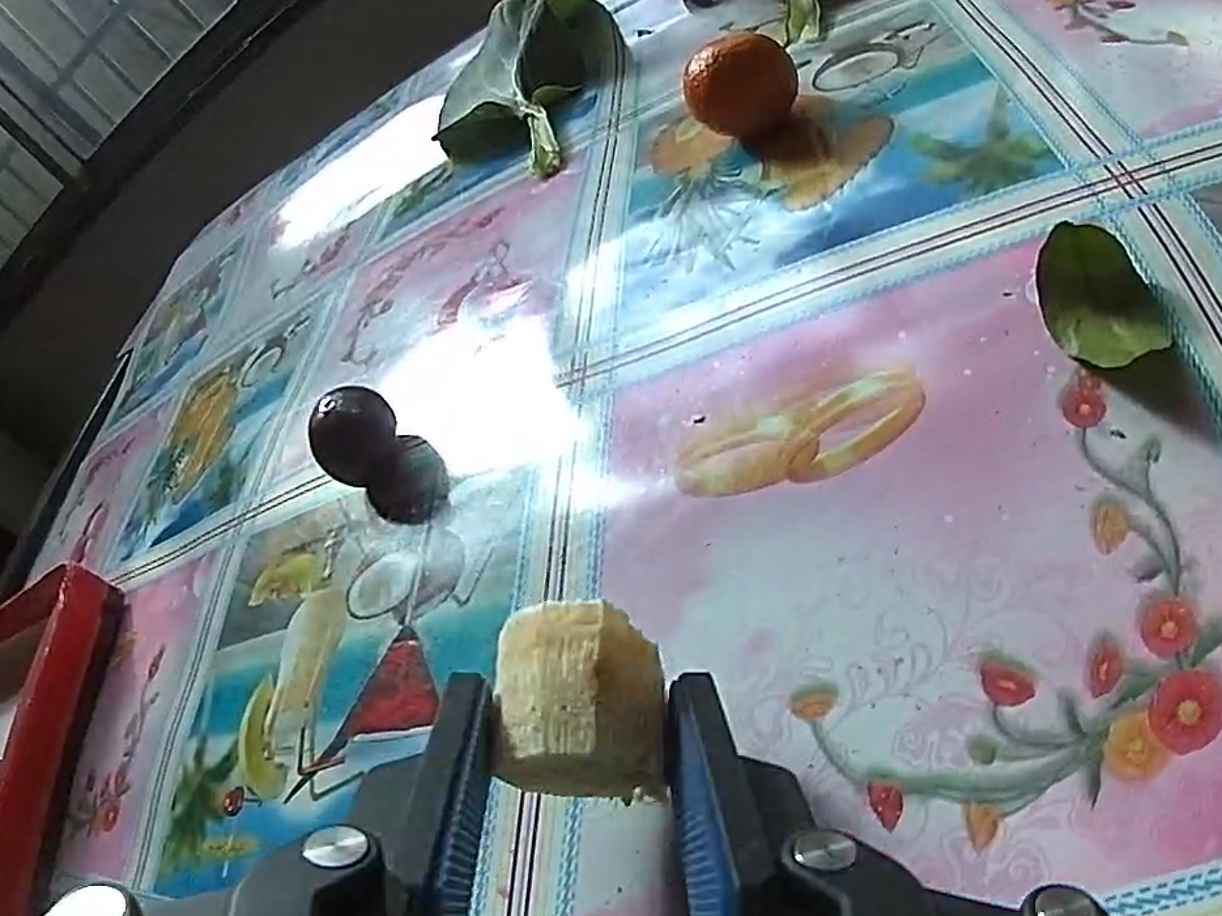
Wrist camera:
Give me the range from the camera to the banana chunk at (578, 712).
Roughly 10.8 cm.
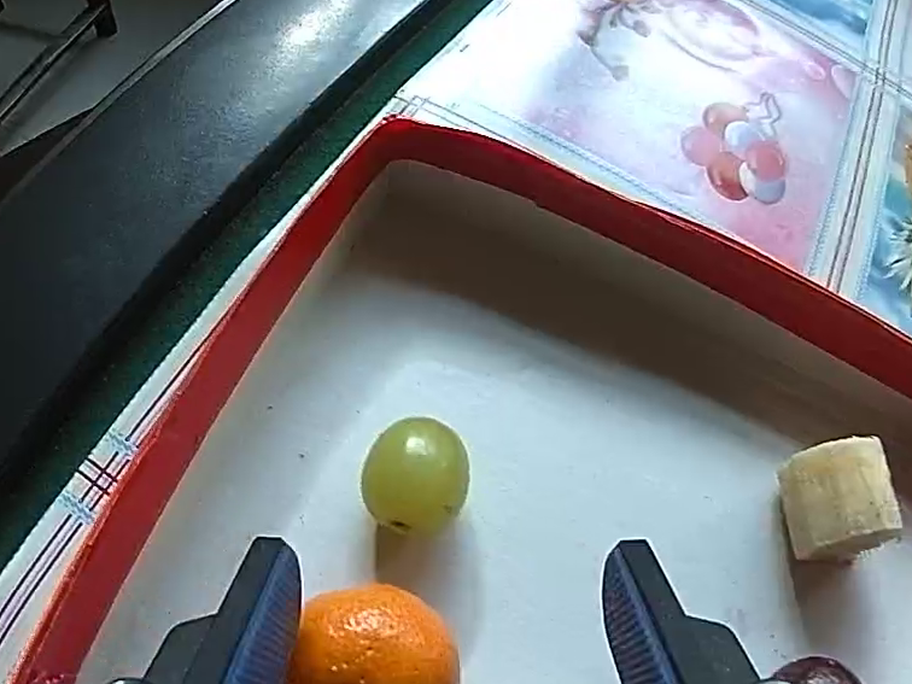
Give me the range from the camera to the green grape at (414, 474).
Roughly 15.2 cm.
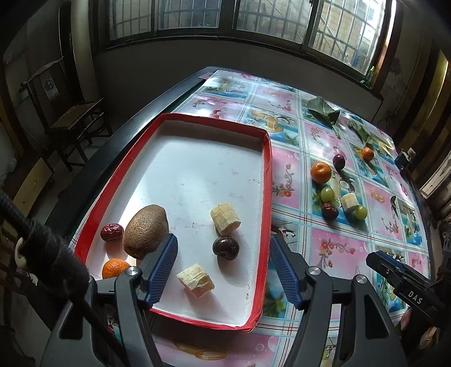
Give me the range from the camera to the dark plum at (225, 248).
Roughly 16.7 cm.
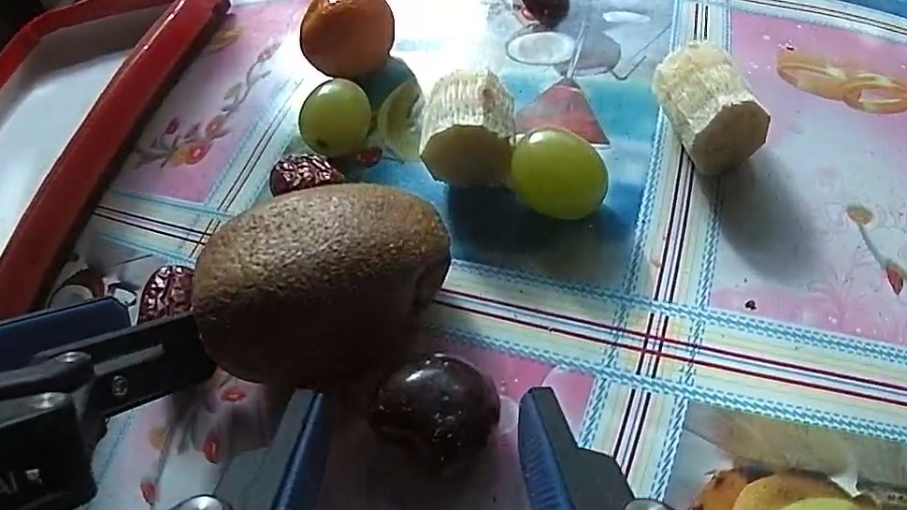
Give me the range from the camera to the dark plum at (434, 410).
Roughly 11.4 cm.
